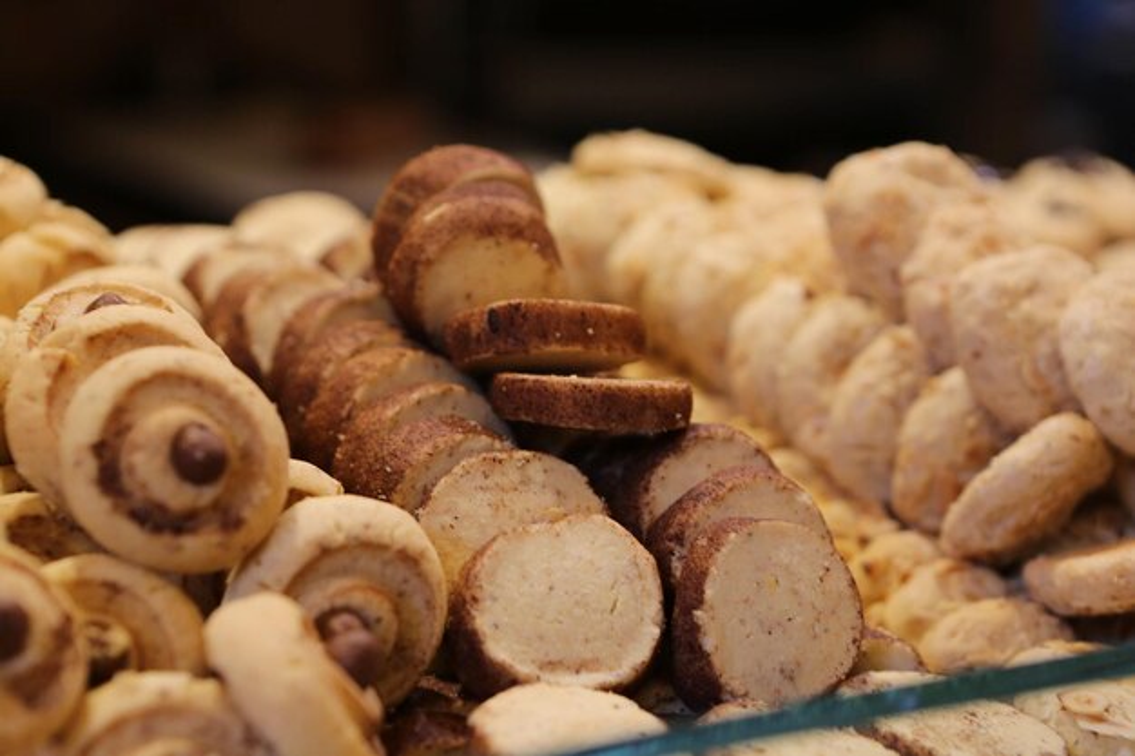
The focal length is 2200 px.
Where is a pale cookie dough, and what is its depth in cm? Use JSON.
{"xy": [557, 608], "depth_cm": 48.6}
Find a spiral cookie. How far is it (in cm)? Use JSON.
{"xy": [173, 459], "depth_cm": 43.5}
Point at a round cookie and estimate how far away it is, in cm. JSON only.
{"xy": [1016, 332], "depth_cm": 59.9}
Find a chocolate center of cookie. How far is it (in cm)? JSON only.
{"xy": [352, 646], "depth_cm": 43.4}
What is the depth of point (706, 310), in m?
0.738
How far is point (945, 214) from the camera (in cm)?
65.8
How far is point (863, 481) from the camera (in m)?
0.650
